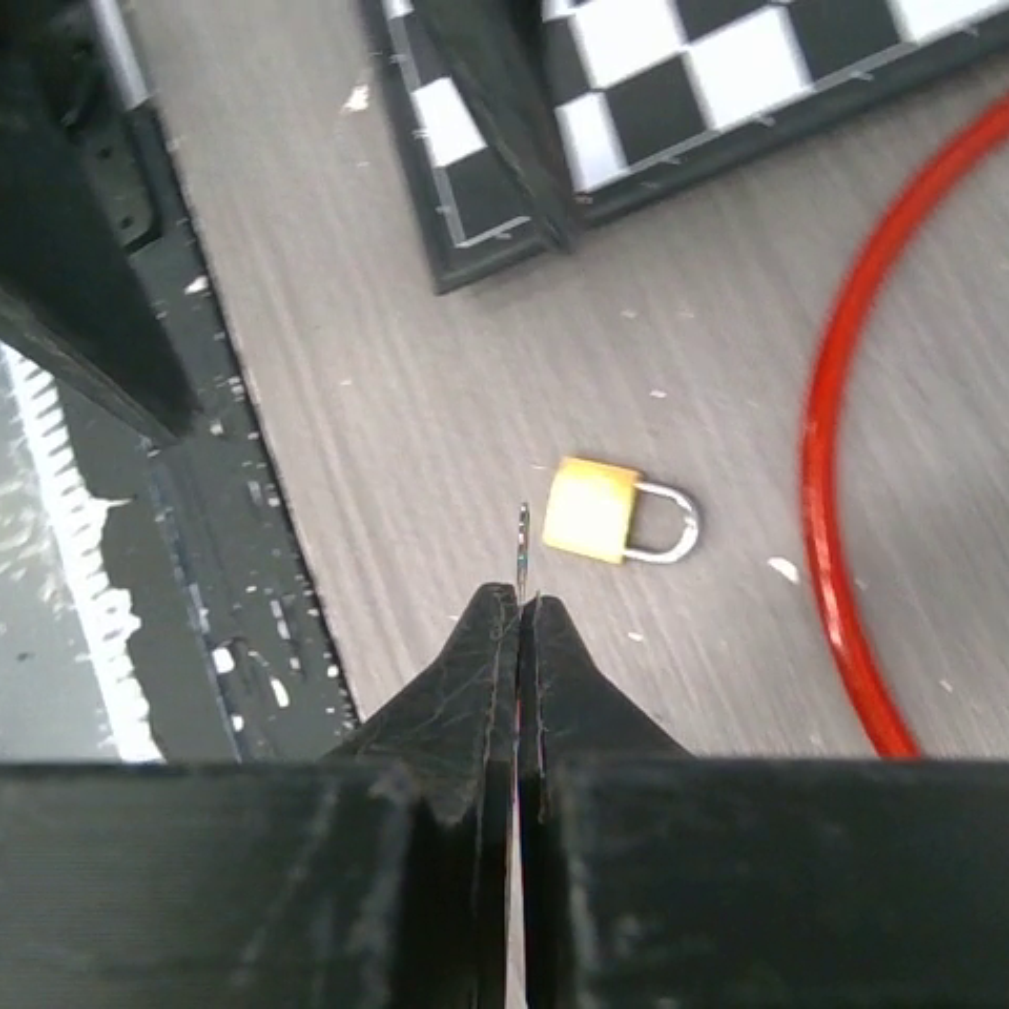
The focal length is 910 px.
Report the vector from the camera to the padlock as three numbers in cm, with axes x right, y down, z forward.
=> (1.9, 0.7, 35.3)
